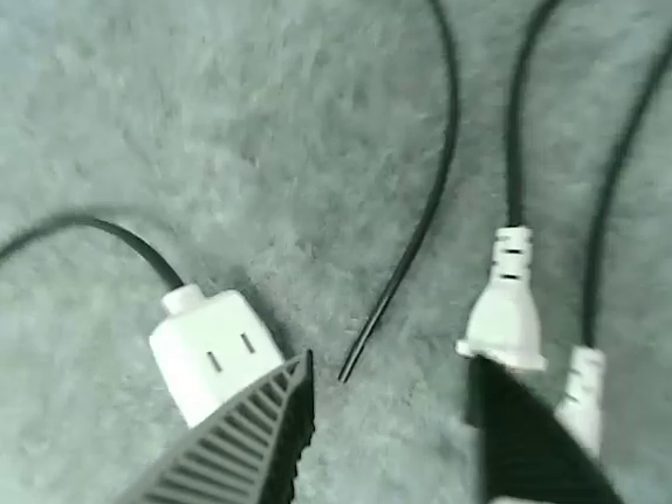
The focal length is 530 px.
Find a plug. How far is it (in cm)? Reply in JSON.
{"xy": [214, 346], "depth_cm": 15.5}
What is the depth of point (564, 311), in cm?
14.6
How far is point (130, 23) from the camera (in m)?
0.165
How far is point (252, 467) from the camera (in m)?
0.089
